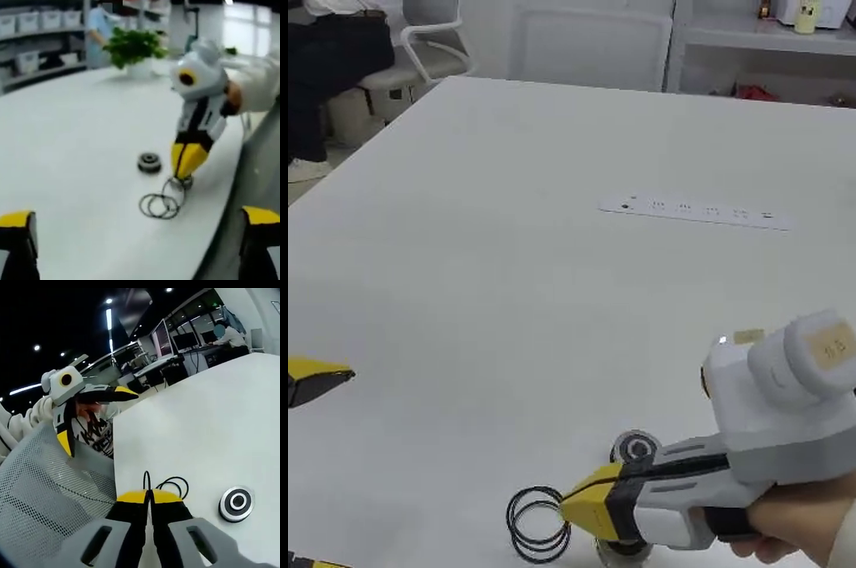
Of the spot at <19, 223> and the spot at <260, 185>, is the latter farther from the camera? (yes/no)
yes

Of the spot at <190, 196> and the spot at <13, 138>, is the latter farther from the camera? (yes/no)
yes

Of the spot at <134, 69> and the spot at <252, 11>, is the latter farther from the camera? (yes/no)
yes

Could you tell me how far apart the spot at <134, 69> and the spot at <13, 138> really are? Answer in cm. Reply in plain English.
They're about 73.0 cm apart.

